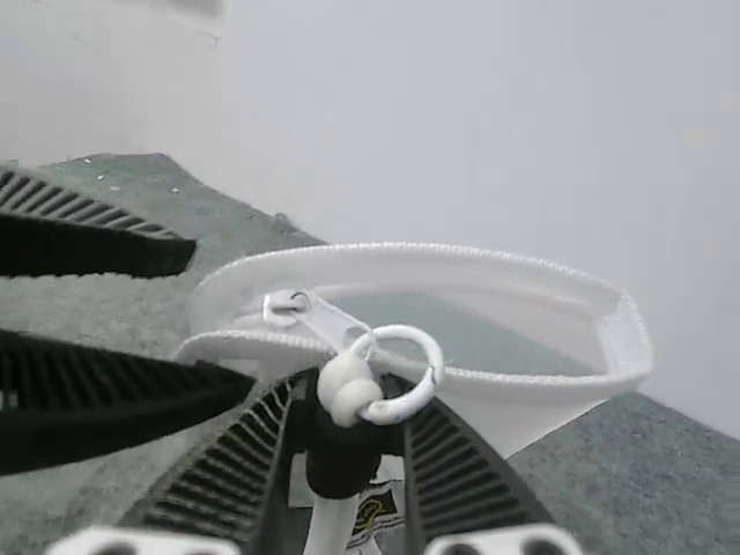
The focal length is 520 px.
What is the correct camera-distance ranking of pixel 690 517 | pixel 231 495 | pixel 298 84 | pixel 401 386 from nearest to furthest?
pixel 231 495
pixel 401 386
pixel 690 517
pixel 298 84

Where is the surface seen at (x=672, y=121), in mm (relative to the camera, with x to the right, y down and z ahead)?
(214, -115, 384)

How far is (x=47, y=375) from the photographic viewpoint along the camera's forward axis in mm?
113

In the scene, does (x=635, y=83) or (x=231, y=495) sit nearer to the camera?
(x=231, y=495)

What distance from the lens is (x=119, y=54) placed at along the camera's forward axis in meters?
0.67

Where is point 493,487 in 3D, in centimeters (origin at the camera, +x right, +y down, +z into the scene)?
(1.9, 3.5, 8.8)

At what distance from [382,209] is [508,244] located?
135 mm

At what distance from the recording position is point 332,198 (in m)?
0.57

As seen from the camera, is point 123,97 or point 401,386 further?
point 123,97

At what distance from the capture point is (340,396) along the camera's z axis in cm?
11.5

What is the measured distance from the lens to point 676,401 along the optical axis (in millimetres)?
455

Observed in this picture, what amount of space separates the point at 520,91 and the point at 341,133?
7.39 inches

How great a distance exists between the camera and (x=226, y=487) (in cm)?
8.7

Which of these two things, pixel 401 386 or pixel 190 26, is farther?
pixel 190 26

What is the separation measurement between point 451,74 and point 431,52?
0.03 metres

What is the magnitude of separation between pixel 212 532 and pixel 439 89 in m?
0.44

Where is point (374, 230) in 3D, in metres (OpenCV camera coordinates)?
(-0.006, -0.051, 0.558)

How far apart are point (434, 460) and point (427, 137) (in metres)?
0.42

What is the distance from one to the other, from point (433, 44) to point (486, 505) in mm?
442

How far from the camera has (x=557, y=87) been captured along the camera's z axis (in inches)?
16.22

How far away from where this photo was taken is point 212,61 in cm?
59.2

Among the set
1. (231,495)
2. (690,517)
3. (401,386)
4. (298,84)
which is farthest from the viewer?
(298,84)

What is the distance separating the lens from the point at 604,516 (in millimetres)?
321
